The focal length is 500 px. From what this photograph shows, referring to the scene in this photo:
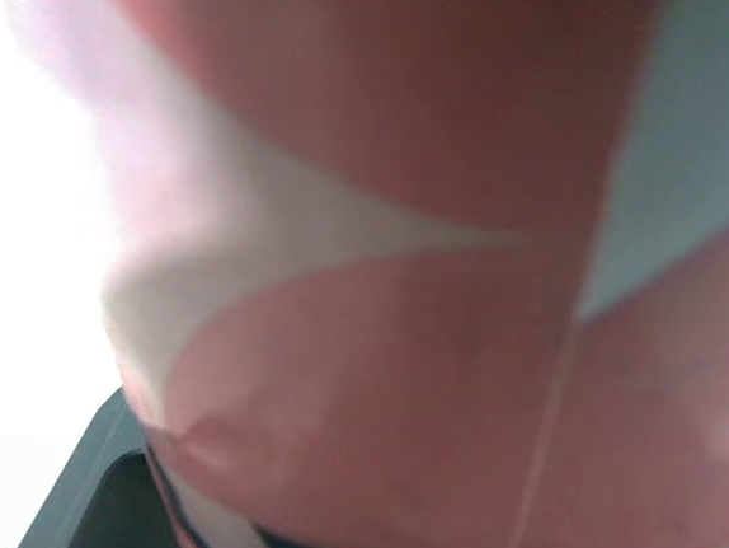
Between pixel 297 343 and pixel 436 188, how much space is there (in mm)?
40

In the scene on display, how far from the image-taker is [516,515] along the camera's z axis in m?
0.076

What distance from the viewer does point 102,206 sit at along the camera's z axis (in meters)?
0.110

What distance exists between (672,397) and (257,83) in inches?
3.86

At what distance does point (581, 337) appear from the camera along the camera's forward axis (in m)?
0.097

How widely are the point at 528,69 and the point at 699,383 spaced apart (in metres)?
0.067

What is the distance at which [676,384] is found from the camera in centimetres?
9.4

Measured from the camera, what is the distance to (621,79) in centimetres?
9.3

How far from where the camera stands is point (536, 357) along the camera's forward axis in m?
0.093

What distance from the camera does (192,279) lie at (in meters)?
0.098

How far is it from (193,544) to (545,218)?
82mm

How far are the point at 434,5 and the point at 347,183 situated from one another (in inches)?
1.37

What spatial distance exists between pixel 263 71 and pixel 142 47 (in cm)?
2.5

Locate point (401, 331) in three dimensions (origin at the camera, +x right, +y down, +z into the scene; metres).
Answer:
(0.006, 0.010, 0.087)

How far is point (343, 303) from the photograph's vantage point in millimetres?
89

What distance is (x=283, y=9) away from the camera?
0.089 meters

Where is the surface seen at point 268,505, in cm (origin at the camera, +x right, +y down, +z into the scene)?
(-1.3, 3.1, 6.7)

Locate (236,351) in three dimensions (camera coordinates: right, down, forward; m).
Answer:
(-0.021, 0.013, 0.083)
